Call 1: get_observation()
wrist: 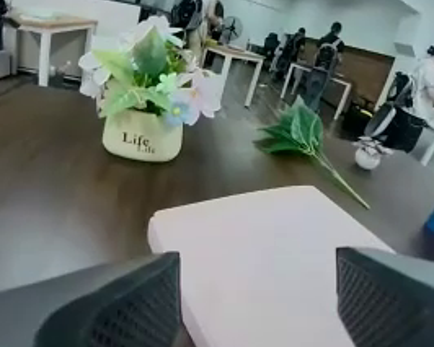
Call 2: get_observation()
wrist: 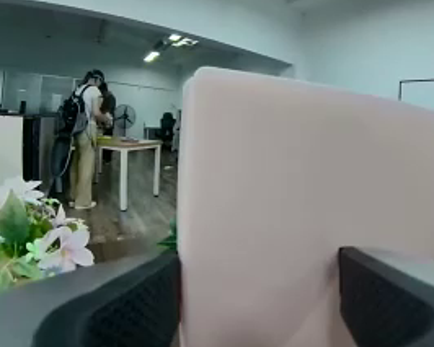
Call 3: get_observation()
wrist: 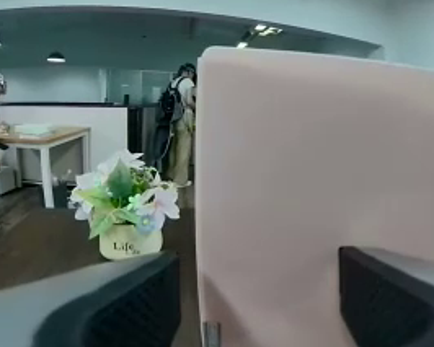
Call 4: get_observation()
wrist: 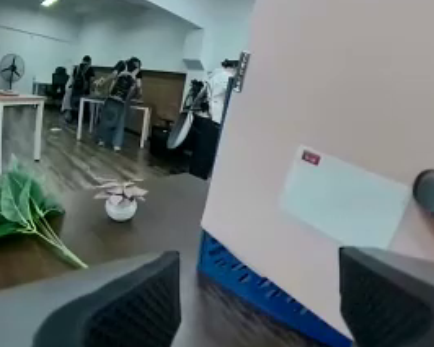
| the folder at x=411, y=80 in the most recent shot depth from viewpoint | 122 millimeters |
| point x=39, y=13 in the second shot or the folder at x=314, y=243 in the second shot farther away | point x=39, y=13 in the second shot |
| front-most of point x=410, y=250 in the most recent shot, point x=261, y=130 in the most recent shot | point x=410, y=250 in the most recent shot |
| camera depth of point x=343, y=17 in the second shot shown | 2655 millimeters |
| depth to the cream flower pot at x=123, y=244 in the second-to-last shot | 456 millimeters |
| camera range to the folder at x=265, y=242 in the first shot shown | 228 millimeters |
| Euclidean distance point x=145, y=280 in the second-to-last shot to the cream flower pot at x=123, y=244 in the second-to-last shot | 421 millimeters |
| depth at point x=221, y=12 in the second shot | 2687 millimeters |
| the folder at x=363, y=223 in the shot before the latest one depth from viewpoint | 89 millimeters |
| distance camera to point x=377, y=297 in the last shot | 63 millimeters |
